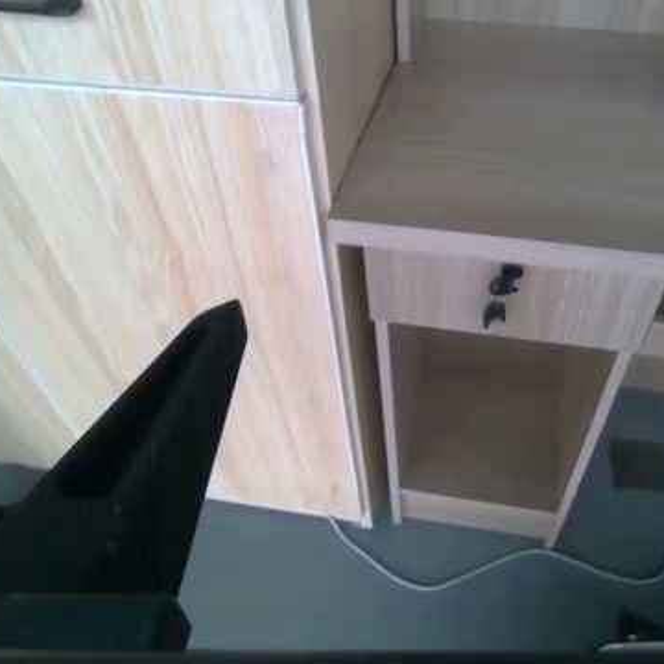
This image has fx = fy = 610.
Prompt: How long is the keyed drawer near (570, 307) in actual size? Use centimetres. Round it. Answer in JSON.
Response: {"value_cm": 29}

